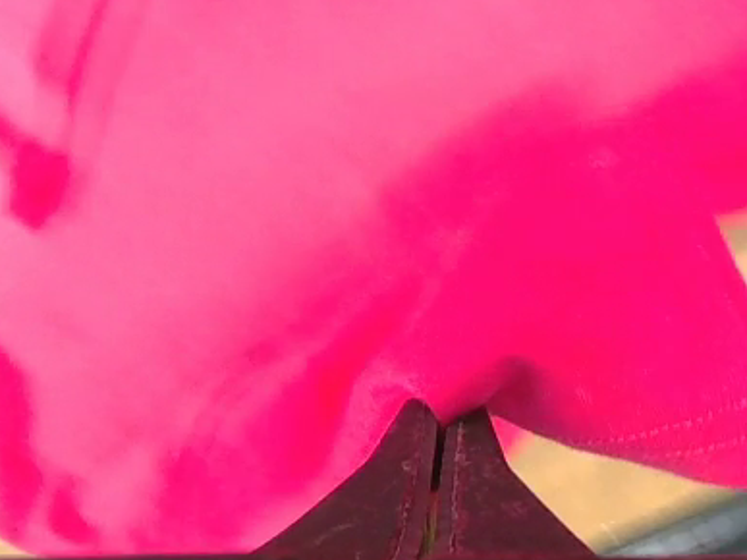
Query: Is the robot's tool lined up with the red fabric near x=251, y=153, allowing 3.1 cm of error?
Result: No
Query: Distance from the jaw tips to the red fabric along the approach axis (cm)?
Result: 8
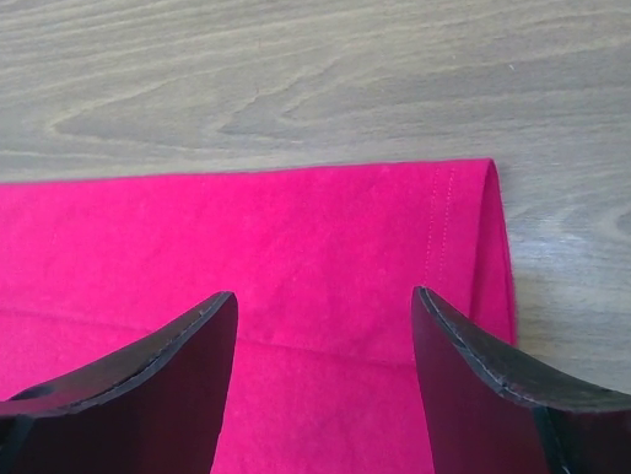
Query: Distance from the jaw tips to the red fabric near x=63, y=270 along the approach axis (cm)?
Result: 10
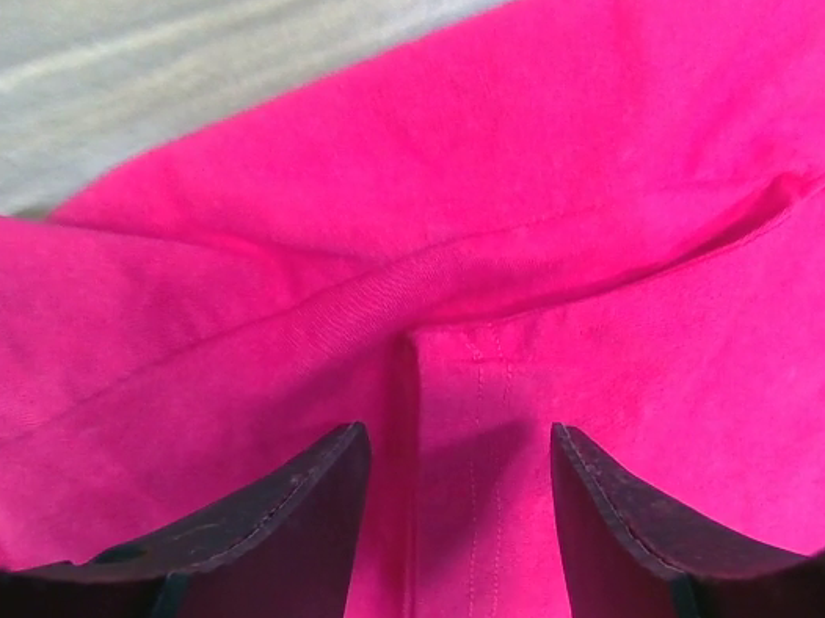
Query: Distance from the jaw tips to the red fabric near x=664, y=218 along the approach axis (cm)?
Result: 5
